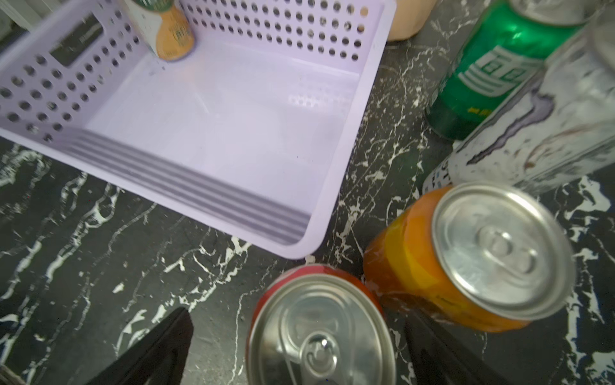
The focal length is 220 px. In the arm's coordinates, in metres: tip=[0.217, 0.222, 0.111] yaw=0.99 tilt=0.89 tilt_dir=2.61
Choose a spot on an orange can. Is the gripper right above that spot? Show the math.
Orange can: at (466, 260)
Spot straight below the gripper: (299, 318)
Offset right in the image ≈ 0.071 m
Offset up in the image ≈ 0.021 m
Image right, in the arm's axes = (cos(yaw), sin(yaw)) = (cos(0.99), sin(0.99)) = (0.549, 0.836)
Image up, in the arm's axes = (-sin(yaw), cos(yaw)) = (-0.836, 0.549)
Move = offset right × image right + offset up × image up = 0.071 × (0.549, 0.836) + 0.021 × (-0.836, 0.549) = (0.021, 0.071) m
Goal = tip + move = (0.217, 0.222) + (0.021, 0.071) = (0.238, 0.293) m
Distance to move = √(0.021² + 0.071²) = 0.074 m
Lined up (within 0.02 m)? 0.074 ≥ 0.02, so no
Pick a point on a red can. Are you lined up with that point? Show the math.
Red can: at (320, 334)
Spot straight below the gripper: (299, 318)
Offset right in the image ≈ 0.008 m
Offset up in the image ≈ -0.004 m
Image right, in the arm's axes = (cos(yaw), sin(yaw)) = (cos(0.99), sin(0.99)) = (0.549, 0.836)
Image up, in the arm's axes = (-sin(yaw), cos(yaw)) = (-0.836, 0.549)
Move = offset right × image right + offset up × image up = 0.008 × (0.549, 0.836) + (-0.004) × (-0.836, 0.549) = (0.008, 0.004) m
Goal = tip + move = (0.217, 0.222) + (0.008, 0.004) = (0.225, 0.226) m
Distance to move = √(0.008² + 0.004²) = 0.009 m
Lined up (within 0.02 m)? 0.009 < 0.02, so yes
